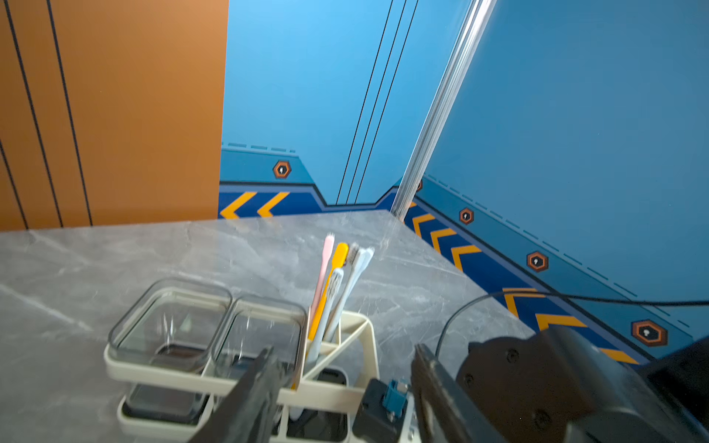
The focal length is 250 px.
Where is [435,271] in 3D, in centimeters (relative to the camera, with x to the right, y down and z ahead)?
(22.6, 12.8, 63.0)

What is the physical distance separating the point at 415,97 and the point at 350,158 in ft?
0.84

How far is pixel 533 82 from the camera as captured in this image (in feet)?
1.91

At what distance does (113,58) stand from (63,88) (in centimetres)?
7.6

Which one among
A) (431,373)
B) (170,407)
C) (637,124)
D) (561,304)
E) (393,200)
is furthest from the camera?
(393,200)

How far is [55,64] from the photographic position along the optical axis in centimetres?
33.0

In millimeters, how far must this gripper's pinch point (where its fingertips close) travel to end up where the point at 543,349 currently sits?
96

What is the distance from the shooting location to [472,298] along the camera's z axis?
0.58 meters

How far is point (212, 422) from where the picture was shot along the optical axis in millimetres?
60

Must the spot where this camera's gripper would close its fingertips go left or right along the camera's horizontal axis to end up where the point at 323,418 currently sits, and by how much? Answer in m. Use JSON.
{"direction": "left", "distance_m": 0.026}

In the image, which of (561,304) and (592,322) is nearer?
(592,322)

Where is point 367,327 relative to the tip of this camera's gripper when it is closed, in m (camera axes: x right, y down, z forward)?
(0.023, 0.063, 0.179)

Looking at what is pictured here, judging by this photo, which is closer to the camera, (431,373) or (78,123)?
(431,373)

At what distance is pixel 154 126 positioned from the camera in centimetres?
42.0

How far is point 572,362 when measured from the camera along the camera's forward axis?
0.349 feet

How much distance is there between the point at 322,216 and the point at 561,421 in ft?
2.05

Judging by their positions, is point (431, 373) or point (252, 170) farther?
point (252, 170)

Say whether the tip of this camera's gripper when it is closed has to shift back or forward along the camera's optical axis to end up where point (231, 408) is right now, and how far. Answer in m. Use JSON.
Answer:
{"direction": "back", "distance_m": 0.032}

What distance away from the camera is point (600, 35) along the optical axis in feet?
1.61

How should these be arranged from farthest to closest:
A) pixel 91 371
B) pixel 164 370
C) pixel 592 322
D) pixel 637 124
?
pixel 592 322 → pixel 637 124 → pixel 91 371 → pixel 164 370

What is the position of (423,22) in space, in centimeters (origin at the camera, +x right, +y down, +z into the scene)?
(18.8, -44.9, 61.1)

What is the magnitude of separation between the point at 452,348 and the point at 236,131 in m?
0.56

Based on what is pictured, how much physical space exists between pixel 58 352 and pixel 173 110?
1.134 ft

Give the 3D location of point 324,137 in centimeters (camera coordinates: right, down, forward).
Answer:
(-5.7, -18.6, 61.5)

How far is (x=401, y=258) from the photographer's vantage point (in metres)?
0.63

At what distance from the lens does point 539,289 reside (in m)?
0.59

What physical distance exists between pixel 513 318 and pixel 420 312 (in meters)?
0.25
